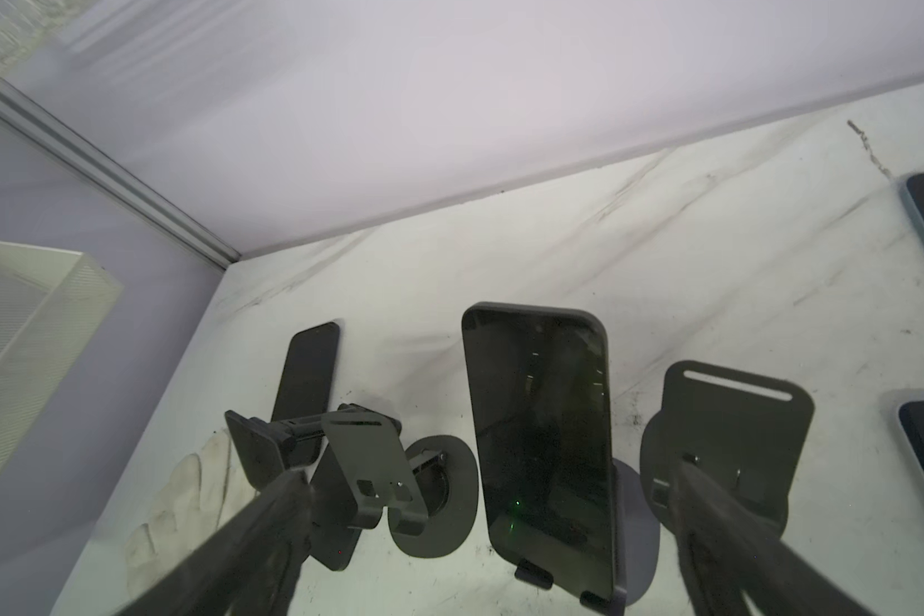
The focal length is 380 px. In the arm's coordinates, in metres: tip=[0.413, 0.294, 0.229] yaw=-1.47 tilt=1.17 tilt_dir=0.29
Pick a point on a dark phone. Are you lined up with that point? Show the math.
Dark phone: at (543, 440)
Going straight down, the gripper lands at: (586, 539)
Offset right in the picture ≈ -0.008 m
Offset up in the picture ≈ 0.035 m
Picture right, in the arm's axes = (cos(yaw), sin(yaw)) = (cos(-1.47), sin(-1.47)) = (0.101, -0.995)
Picture up, in the arm's axes = (-sin(yaw), cos(yaw)) = (0.995, 0.101)
Move = offset right × picture right + offset up × picture up = -0.008 × (0.101, -0.995) + 0.035 × (0.995, 0.101) = (0.034, 0.011) m
Target = tip + move = (0.413, 0.294) + (0.034, 0.011) = (0.447, 0.305) m
Length of the move = √(0.034² + 0.011²) = 0.036 m
Lined up (within 0.02 m)? 0.036 ≥ 0.02, so no
